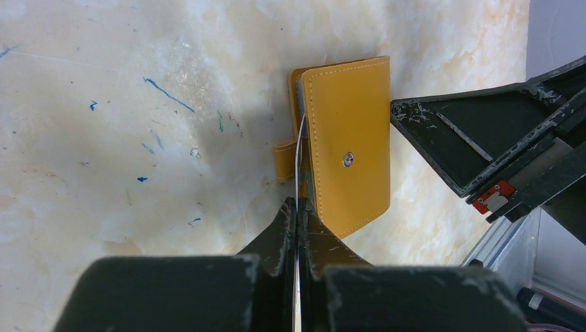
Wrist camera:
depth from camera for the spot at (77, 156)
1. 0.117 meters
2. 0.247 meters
1
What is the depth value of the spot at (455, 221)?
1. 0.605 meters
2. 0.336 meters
2
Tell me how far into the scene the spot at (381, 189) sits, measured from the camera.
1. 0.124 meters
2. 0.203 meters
2
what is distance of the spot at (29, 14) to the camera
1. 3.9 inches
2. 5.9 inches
1
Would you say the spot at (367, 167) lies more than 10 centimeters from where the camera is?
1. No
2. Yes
2
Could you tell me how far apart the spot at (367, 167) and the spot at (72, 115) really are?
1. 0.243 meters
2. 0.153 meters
2
